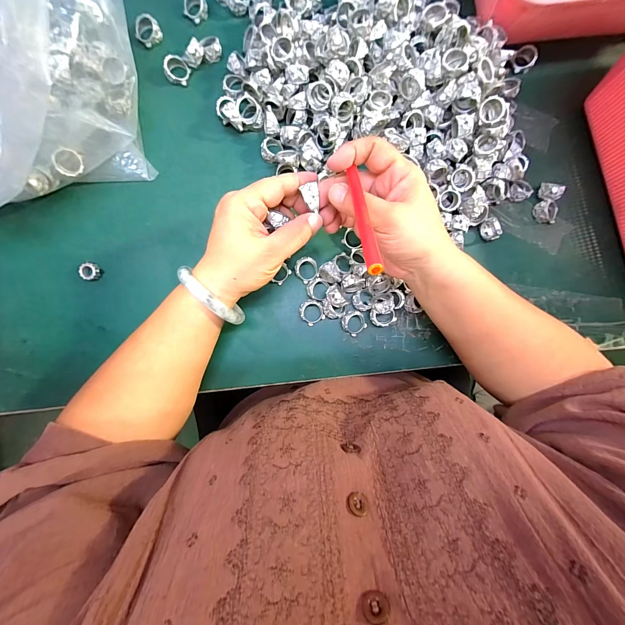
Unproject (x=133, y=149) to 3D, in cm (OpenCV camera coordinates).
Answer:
(-18.4, -16.7, 29.4)

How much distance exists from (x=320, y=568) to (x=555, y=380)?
23.6 centimetres

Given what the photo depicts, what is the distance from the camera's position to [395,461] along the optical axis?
0.627 ft

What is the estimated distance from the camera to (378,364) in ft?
1.007

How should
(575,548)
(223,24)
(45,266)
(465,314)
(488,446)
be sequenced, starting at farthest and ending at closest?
(223,24), (45,266), (465,314), (488,446), (575,548)

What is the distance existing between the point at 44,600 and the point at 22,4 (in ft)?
1.090

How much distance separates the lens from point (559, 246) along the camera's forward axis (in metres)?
0.329

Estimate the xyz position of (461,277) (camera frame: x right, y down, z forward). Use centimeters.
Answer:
(11.9, -2.8, 22.9)

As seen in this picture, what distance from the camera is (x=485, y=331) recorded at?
0.246 meters

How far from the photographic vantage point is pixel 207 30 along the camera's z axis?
32.1 centimetres

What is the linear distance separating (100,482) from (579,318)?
48.7 centimetres

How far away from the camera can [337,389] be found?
0.283m

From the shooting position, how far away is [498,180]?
305mm

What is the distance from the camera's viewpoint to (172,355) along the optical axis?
0.230 metres

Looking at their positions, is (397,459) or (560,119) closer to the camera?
(397,459)

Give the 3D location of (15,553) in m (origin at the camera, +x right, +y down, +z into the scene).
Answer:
(-0.169, 0.137, 0.162)

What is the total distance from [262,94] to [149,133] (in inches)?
4.96

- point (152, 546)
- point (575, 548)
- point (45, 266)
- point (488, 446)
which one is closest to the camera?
point (575, 548)

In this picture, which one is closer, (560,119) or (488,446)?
(488,446)

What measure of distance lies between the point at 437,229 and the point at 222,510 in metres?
0.235

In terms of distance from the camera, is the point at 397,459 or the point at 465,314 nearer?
the point at 397,459

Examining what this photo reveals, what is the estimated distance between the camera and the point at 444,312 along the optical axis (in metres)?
0.254

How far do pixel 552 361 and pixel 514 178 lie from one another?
0.198 m
